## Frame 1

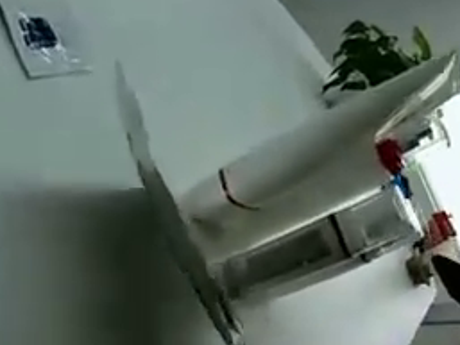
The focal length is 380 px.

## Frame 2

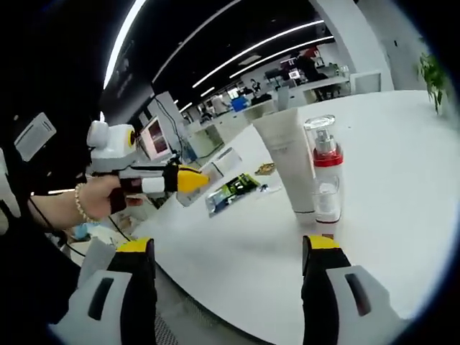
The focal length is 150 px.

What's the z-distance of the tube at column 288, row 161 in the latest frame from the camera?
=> Roughly 7.2 inches.
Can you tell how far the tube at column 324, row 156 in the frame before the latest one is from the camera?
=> I'd estimate 8.0 inches.
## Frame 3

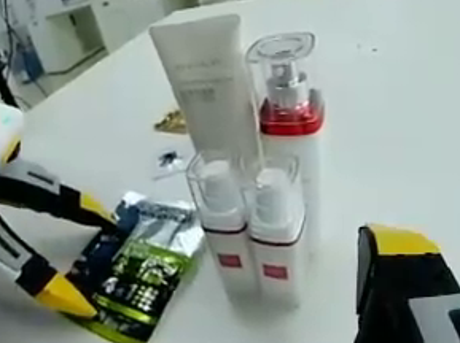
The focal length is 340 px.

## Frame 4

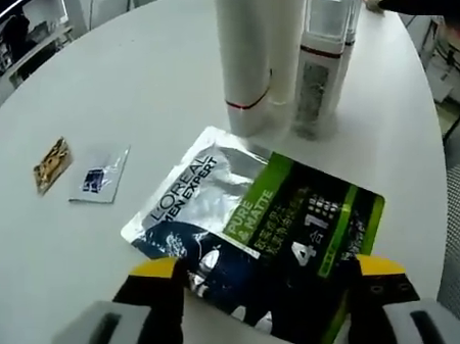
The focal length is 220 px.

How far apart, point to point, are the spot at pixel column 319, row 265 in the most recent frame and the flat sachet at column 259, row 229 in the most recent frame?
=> About 1.8 inches apart.
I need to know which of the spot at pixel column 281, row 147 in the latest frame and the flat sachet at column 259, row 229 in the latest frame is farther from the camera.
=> That would be the spot at pixel column 281, row 147 in the latest frame.
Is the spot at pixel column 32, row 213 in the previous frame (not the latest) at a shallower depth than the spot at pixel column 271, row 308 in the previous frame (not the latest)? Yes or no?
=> no
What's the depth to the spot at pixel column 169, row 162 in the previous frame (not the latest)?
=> About 16.1 inches from the camera.
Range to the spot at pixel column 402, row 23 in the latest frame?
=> Approximately 19.7 inches.
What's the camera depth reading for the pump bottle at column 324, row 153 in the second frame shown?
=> That's 5.7 inches.
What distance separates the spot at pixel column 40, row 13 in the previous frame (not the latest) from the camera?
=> 116.6 inches or so.
